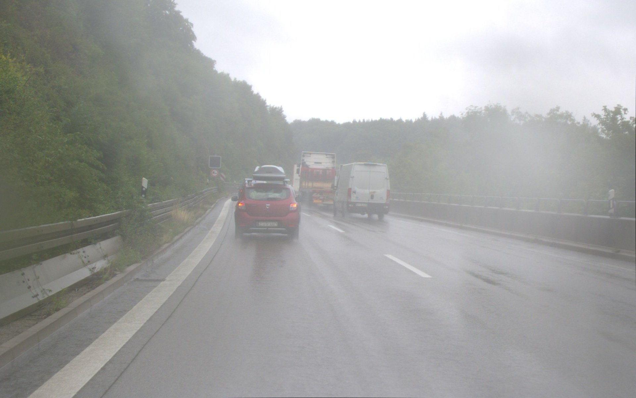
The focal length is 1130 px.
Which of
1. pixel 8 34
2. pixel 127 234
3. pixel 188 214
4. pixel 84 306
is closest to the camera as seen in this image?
pixel 84 306

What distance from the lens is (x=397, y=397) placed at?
26.7 feet

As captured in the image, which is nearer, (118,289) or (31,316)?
(31,316)

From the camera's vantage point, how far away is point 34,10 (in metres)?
33.9

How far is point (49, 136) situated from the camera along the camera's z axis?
2382 cm

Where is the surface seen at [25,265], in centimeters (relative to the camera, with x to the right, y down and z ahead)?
(-327, 79, 1277)

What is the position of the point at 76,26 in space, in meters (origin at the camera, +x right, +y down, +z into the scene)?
(-9.30, -6.50, 43.97)

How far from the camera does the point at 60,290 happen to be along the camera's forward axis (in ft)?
43.4

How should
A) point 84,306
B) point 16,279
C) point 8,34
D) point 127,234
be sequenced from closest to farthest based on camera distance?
1. point 16,279
2. point 84,306
3. point 127,234
4. point 8,34

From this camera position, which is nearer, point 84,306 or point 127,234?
point 84,306

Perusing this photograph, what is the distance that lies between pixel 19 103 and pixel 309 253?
268 inches

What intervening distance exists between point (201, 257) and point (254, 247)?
21.5 feet

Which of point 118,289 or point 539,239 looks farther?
point 539,239

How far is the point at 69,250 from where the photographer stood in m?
15.4

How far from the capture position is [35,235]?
1258 centimetres

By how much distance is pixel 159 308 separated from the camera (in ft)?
44.4

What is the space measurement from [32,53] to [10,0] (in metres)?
2.72

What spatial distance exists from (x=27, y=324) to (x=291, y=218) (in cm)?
1796

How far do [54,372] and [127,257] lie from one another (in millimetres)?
8737

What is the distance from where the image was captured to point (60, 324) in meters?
11.3

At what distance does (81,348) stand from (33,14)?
2586 cm

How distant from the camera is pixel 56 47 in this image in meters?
33.4

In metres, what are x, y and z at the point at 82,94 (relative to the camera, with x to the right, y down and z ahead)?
(-7.09, -3.03, 34.46)
